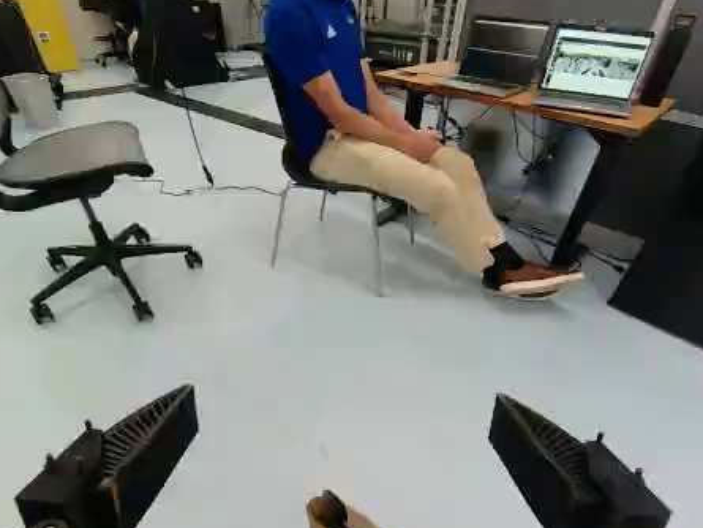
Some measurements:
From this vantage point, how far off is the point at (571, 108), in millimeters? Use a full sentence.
The distance between the lens and the point at (571, 108) is 1358 mm.

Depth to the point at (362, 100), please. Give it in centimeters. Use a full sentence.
The point at (362, 100) is at a depth of 147.1 cm.

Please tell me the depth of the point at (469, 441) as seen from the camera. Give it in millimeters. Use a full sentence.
The range from the camera to the point at (469, 441) is 1069 mm.

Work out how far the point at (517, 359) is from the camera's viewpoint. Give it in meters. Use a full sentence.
The point at (517, 359) appears at a camera distance of 1.346 m.

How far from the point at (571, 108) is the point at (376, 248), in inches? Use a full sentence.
As the crow flies, the point at (376, 248) to the point at (571, 108) is 33.8 in.

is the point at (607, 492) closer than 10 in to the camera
yes

